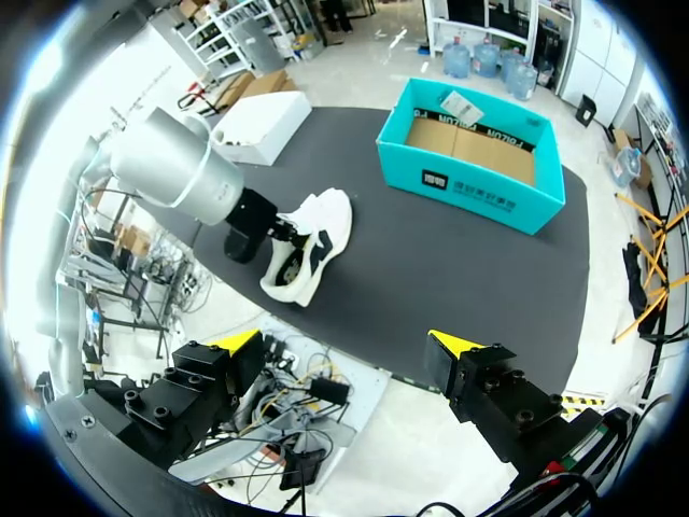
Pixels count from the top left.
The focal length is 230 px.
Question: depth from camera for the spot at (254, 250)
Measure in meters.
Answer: Approximately 0.350 meters.

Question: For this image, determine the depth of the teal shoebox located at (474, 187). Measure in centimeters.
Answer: Approximately 39.4 centimeters.

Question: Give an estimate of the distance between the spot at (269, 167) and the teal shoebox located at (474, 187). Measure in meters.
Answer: Approximately 0.610 meters.

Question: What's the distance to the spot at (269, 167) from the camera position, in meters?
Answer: Approximately 0.689 meters.

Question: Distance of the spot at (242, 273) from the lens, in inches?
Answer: Approximately 23.2 inches.

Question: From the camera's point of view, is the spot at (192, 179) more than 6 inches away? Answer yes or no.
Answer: Yes.

